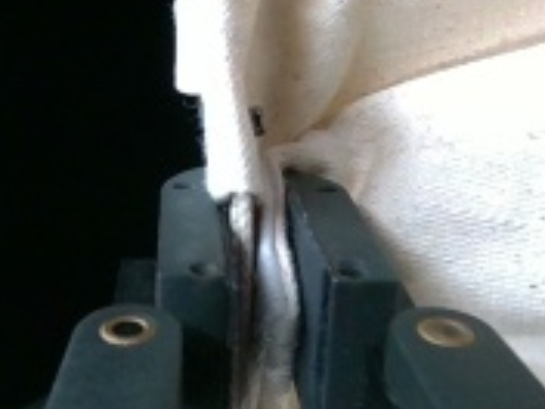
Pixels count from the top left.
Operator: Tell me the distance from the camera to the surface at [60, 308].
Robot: 1182mm
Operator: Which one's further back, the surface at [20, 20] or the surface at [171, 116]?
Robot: the surface at [171, 116]
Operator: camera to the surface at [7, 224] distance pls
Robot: 1104mm
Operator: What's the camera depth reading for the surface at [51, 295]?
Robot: 1168mm
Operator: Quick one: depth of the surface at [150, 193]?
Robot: 1227mm
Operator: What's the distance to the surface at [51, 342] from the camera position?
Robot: 1186mm
